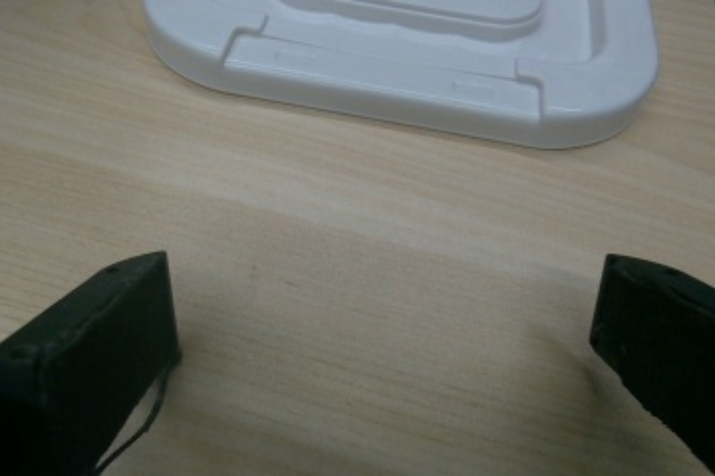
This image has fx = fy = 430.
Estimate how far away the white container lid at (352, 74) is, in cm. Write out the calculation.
True span: about 14.5 cm
Edges: (181, 74), (654, 74)
Span in pixels = 654 - 181 = 473 px
Depth = focal length * true span / span in pixels = 430 * 14.5 / 473 = 13.2 cm
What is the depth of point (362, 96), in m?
0.127
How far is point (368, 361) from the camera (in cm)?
9.7
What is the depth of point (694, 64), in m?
0.151
